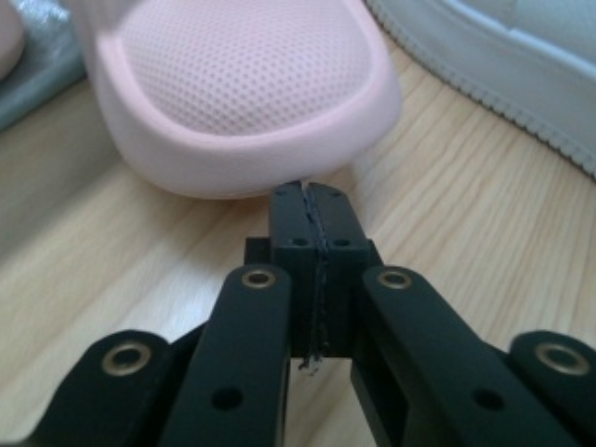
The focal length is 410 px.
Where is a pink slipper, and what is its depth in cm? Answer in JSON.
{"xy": [246, 84], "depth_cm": 10.1}
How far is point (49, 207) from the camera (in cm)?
13.7
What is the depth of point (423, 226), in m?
0.142
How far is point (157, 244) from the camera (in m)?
0.133
